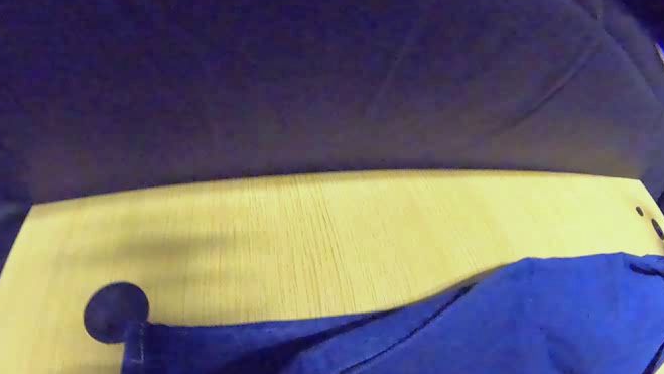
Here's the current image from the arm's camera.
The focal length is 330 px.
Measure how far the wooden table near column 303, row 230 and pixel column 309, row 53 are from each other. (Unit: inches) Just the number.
5.6
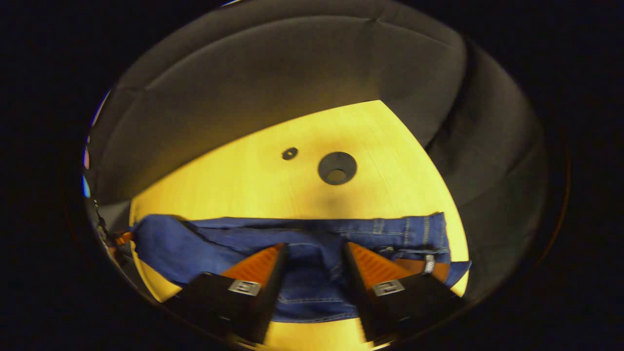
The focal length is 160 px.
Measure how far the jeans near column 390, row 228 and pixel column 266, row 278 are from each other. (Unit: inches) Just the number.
5.6
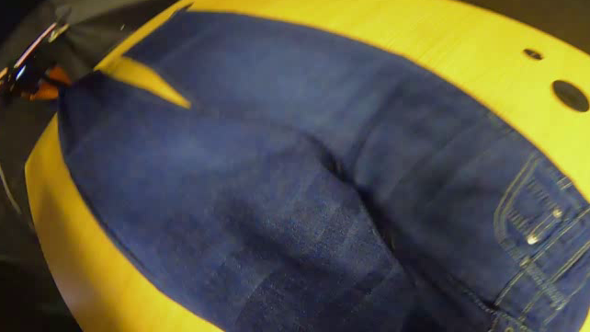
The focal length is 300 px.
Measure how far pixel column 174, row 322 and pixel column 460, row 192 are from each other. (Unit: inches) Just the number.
12.6
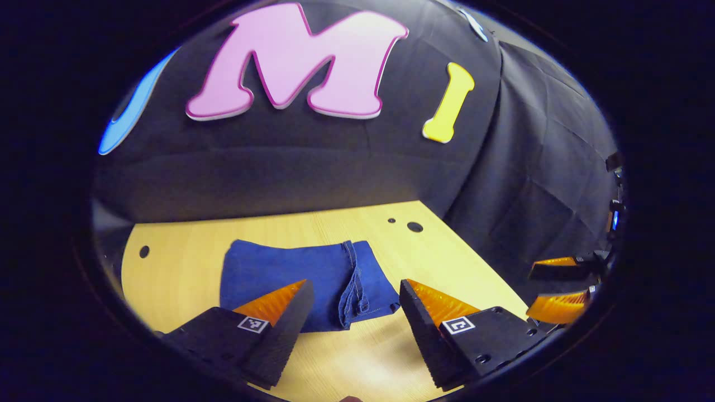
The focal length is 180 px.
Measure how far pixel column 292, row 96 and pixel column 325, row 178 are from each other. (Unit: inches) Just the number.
7.4
